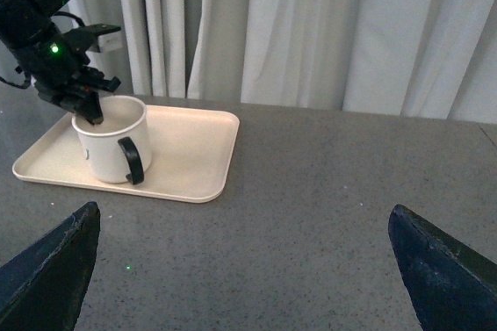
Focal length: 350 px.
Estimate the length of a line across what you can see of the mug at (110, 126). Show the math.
Actual size ≈ 12.1 cm
Endpoints: (107, 96), (117, 182)
Apparent size = √((117 − 107)² + (182 − 96)²) = 87 px
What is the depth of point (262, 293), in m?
0.34
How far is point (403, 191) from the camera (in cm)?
46.6
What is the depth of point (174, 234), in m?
0.41
